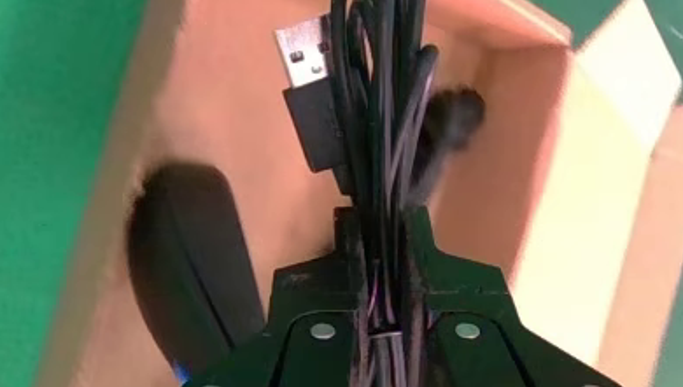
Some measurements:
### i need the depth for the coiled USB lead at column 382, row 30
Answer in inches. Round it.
6 inches

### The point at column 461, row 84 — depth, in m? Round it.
0.38 meters

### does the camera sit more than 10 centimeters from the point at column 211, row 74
yes

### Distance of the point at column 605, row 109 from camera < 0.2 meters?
no

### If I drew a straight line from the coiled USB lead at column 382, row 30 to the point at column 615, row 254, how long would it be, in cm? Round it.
38 centimeters

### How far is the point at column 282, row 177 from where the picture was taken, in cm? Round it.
33 centimeters

